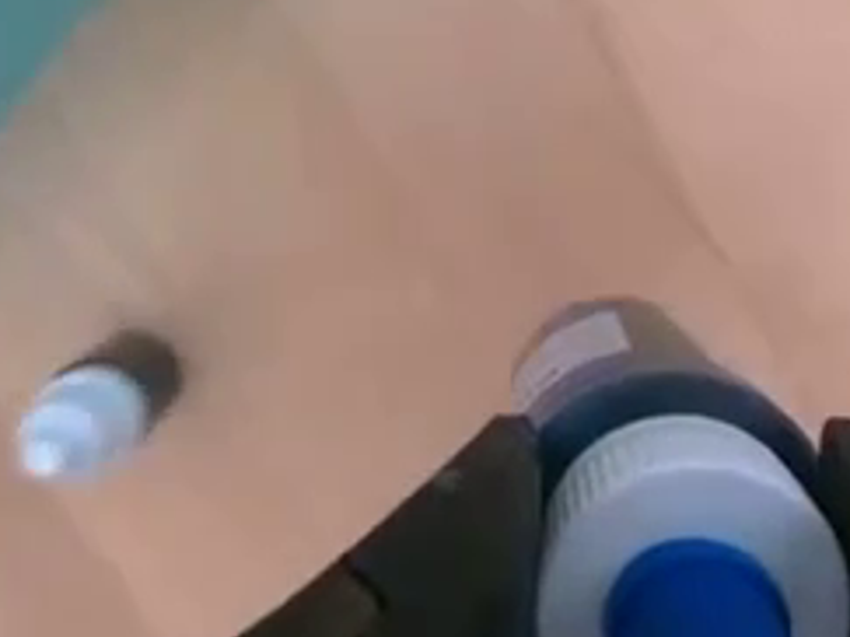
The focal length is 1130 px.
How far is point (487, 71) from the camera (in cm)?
22.0
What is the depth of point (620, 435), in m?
0.10
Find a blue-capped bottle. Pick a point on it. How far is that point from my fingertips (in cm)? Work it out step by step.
Where the fingertips would meet: at (671, 506), depth ≈ 10.9 cm
Blue-capped bottle: at (694, 600), depth ≈ 8.5 cm
Forward = object depth - fingertip depth = 8.5 - 10.9 = -2.4 cm
Right of the fingertips ≈ 0.0 cm
Down from the fingertips ≈ 0.3 cm
Distance = √(forward² + right² + down²) = √((-2.4)² + 0.0² + 0.3²) = 2.4 cm
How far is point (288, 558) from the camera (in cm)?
23.8
